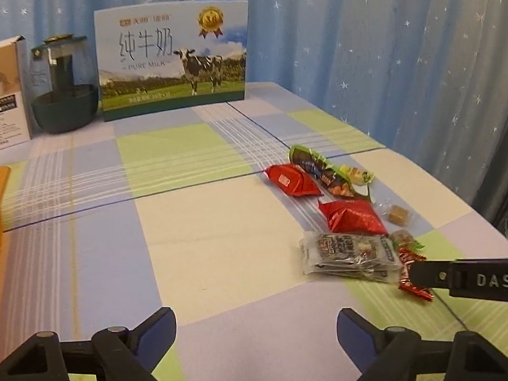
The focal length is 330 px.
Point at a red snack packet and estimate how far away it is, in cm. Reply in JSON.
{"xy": [296, 184], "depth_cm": 34.9}
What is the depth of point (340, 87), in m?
0.814
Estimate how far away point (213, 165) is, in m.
0.397
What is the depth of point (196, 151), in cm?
42.4
